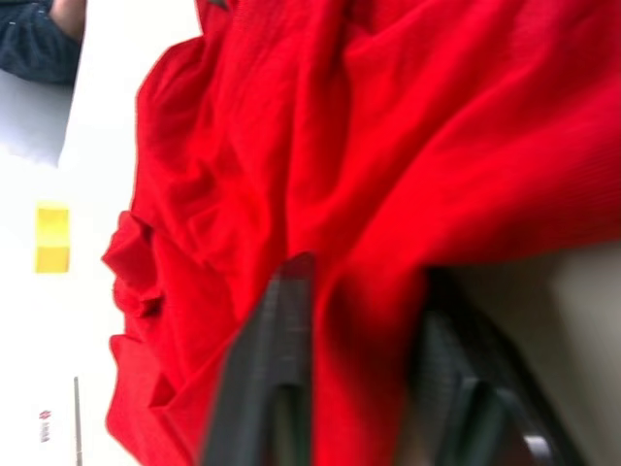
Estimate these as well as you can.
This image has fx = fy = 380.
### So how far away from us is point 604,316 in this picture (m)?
About 0.069 m

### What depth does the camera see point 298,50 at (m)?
About 0.108 m

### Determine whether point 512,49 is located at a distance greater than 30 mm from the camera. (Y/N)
Y

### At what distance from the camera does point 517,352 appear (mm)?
About 62 mm

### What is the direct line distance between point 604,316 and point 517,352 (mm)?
About 22 mm

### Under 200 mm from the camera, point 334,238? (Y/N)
Y

